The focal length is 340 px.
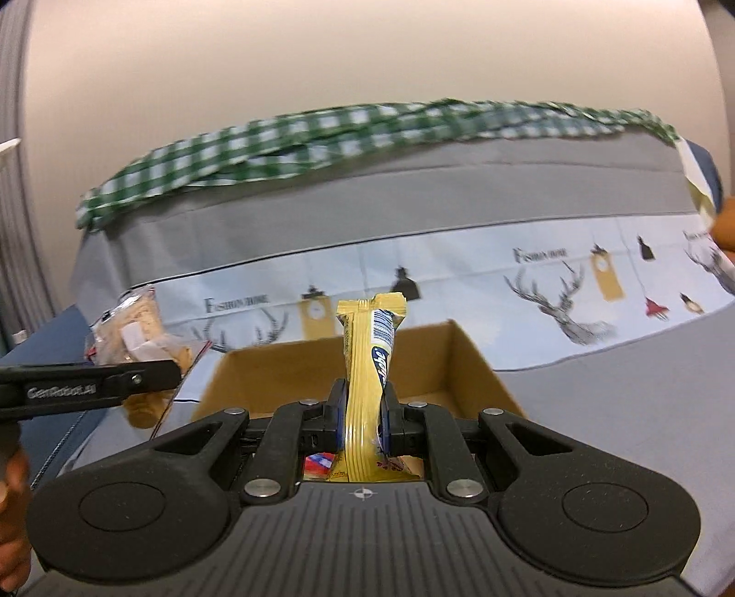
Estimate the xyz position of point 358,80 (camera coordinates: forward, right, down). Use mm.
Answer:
(677, -17, -538)

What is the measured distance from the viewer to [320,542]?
0.043 m

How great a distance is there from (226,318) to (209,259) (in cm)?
12.3

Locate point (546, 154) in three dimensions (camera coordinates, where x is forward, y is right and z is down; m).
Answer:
(0.626, 0.403, -0.341)

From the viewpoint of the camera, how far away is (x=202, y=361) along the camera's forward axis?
1.989 ft

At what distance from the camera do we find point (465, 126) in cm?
60.3

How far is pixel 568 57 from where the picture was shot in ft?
2.160

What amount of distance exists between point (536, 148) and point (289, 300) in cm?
61.7

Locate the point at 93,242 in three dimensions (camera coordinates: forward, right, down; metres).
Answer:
(0.552, -0.583, -0.141)

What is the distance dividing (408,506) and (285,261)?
1.993ft

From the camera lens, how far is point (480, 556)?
0.039 meters

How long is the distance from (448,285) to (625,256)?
45.4 cm

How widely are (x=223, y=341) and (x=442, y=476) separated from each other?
636 millimetres

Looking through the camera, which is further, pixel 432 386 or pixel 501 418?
pixel 432 386

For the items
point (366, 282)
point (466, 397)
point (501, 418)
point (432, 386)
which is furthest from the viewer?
point (366, 282)

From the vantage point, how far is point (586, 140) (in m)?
0.625

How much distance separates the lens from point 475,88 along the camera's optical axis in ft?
2.267

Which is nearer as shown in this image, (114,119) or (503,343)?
(503,343)

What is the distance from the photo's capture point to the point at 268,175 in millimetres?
584

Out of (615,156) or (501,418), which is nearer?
(501,418)

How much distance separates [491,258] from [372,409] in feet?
1.920

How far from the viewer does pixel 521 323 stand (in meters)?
0.595

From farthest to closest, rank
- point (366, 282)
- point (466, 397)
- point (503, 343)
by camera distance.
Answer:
1. point (366, 282)
2. point (503, 343)
3. point (466, 397)
